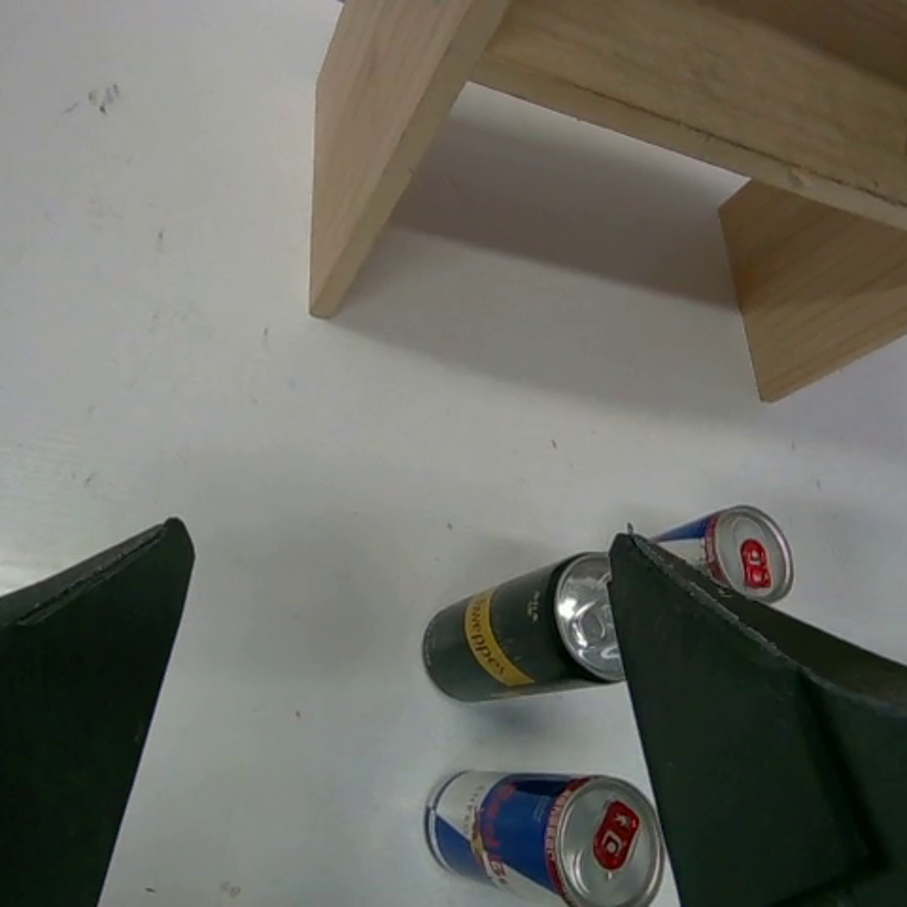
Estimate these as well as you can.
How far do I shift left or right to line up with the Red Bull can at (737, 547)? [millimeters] Right: 161 millimetres
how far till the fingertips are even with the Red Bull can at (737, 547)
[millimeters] 122 millimetres
